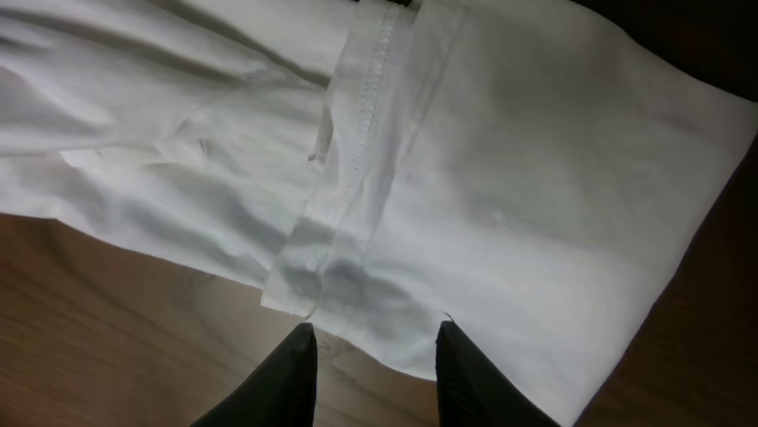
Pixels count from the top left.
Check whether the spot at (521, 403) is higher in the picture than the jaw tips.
no
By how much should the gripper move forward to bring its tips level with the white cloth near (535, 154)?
12 centimetres
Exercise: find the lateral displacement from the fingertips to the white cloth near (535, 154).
8 centimetres to the right
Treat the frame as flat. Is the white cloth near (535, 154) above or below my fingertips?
above
